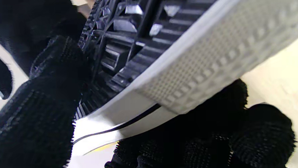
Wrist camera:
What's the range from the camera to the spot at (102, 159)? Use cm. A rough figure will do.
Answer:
50 cm
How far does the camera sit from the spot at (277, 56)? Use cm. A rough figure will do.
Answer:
24 cm
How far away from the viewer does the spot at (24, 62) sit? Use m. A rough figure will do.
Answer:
0.19 m
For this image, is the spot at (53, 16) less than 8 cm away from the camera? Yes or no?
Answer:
no
